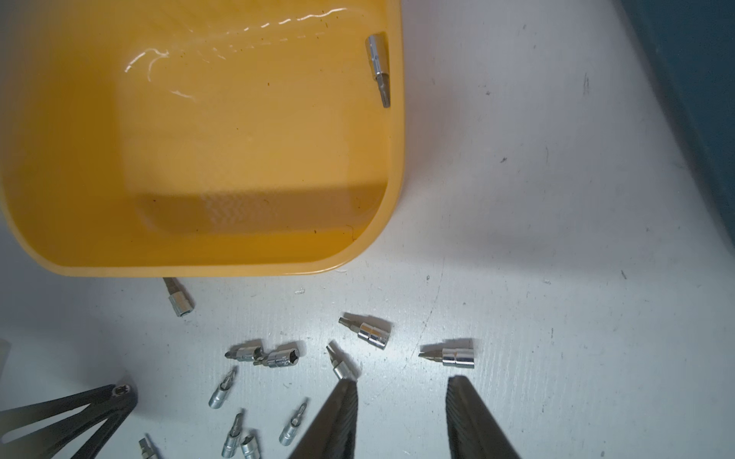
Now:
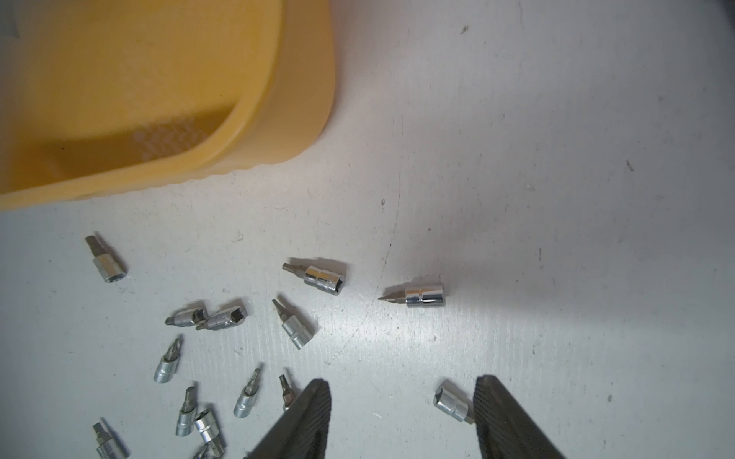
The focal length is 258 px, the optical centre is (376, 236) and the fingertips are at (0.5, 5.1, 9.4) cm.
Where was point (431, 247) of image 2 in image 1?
[465, 317]
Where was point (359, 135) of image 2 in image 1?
[413, 224]
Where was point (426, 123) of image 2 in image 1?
[468, 223]
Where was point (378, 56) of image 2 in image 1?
[434, 168]
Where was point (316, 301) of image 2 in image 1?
[362, 350]
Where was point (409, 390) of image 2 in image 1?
[435, 432]
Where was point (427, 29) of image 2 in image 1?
[475, 155]
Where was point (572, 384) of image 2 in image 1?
[573, 439]
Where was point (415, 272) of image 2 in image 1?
[450, 335]
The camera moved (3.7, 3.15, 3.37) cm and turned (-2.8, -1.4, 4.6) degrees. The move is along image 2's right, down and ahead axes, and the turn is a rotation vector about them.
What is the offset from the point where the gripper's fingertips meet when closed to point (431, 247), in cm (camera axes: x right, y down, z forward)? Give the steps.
In image 1: (465, 317)
Lens distortion: small, but non-square pixels can throw off triangulation
Depth by eye ~ 13.9 cm
Right of the camera = (x - centre x) * depth / focal length = (431 - 376) * 13.9 / 258 = 3.0 cm
Down from the camera = (y - centre y) * depth / focal length = (247 - 236) * 13.9 / 258 = 0.6 cm
From the fingertips = (right, down, depth) - fingertips = (3.0, 0.6, 13.9) - (0.5, 5.1, 9.4) = (2.5, -4.5, 4.5) cm
Would closing now pinch that exact spot? no
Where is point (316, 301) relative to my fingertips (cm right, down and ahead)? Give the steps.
In image 1: (362, 350)
Lens distortion: small
Without the rotation = (362, 350) rotated by (2.8, 1.4, -4.6) degrees = (377, 336)
Disparity in x = 377 - 316 = 61 px
Pixels from centre = 377 - 376 = 1 px
Depth = (focal length * move right - pixels from centre * move ahead) / disparity = (258 * 3.7 - 1 * 3.37) / 61 = (954.6 - 3.37) / 61 = 951.23 / 61 = 15.6 cm
Right of the camera ~ -3.7 cm
Down from the camera ~ 3.7 cm
From the fingertips = (right, down, depth) - fingertips = (-3.7, 3.7, 15.6) - (0.5, 5.1, 9.4) = (-4.2, -1.4, 6.2) cm
Would closing now pinch that exact spot? no
